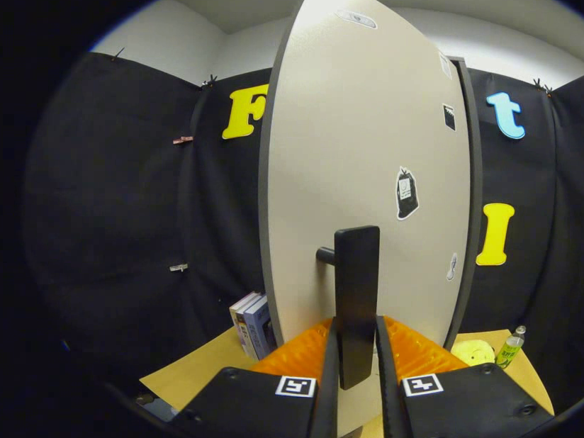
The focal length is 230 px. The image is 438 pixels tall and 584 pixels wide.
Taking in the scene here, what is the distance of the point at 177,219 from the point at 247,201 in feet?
1.231

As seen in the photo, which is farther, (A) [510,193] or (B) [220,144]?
(B) [220,144]

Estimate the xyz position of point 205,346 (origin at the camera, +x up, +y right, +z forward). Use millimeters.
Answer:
(-513, -358, 690)

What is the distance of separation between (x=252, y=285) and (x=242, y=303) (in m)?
0.323

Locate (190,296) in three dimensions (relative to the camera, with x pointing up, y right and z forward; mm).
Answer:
(-417, -527, 1010)

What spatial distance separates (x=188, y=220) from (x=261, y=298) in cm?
58.4

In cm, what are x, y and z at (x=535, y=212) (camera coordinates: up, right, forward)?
(3.1, 95.0, 54.2)

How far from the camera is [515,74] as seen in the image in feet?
1.554

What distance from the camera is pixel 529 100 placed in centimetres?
46.4

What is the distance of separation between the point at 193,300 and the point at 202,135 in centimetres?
88.8

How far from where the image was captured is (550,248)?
0.500 meters

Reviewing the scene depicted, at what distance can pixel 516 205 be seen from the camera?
23.01 inches

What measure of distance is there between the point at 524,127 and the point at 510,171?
0.854 feet

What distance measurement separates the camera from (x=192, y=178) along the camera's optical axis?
1019mm

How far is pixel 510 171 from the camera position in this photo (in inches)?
22.84

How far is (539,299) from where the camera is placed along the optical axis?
50.7cm

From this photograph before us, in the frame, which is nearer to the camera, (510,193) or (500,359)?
(500,359)

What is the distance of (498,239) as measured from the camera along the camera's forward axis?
0.634 m

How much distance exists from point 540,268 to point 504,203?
41.5 cm

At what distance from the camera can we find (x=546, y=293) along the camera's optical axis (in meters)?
0.477
